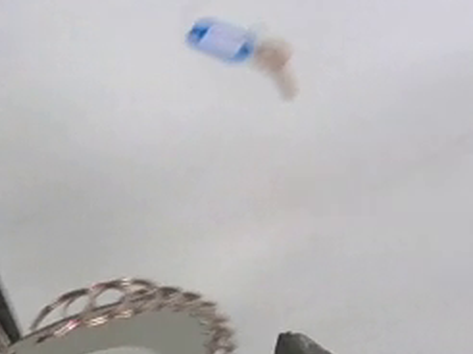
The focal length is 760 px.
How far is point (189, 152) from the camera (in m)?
0.492
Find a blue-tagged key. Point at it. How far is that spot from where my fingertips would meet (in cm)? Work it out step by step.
Where the fingertips would meet: at (133, 348), depth ~ 14.9 cm
Blue-tagged key: at (227, 41), depth ~ 55.0 cm
Ahead = object depth - fingertip depth = 55.0 - 14.9 = 40.1 cm
Right of the fingertips ~ 6.6 cm
Down from the fingertips ~ -17.9 cm
Total distance = sqrt(ahead**2 + right**2 + down**2) = sqrt(40.1**2 + 6.6**2 + (-17.9)**2) = 44.4 cm
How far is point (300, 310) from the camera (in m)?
0.429
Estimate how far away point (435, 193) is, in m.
0.477
